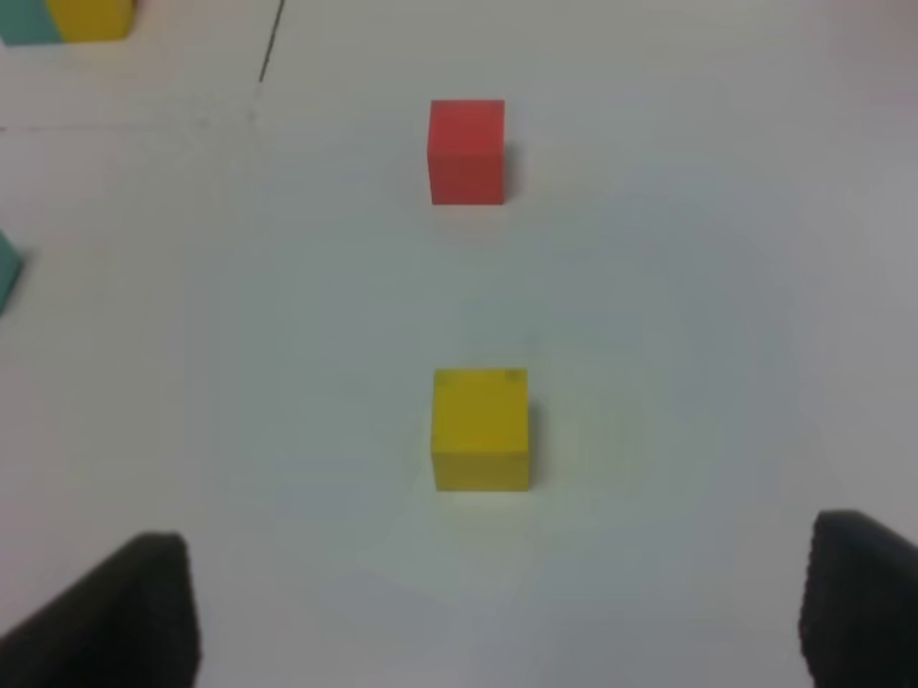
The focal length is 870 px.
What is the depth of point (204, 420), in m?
0.405
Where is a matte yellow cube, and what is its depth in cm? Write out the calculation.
Pixel: (479, 429)
Endpoints: (480, 370), (480, 490)
Span in pixels = 490 - 370 = 120 px
True span ≈ 5.2 cm
Distance = focal length · true span / span in pixels = 870 · 5.2 / 120 = 37.7 cm
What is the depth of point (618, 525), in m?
0.368
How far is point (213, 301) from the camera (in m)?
0.447
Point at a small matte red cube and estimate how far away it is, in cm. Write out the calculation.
Pixel: (466, 128)
Endpoints: (466, 101), (466, 204)
Span in pixels = 204 - 101 = 103 px
True span ≈ 5.4 cm
Distance = focal length · true span / span in pixels = 870 · 5.4 / 103 = 45.6 cm
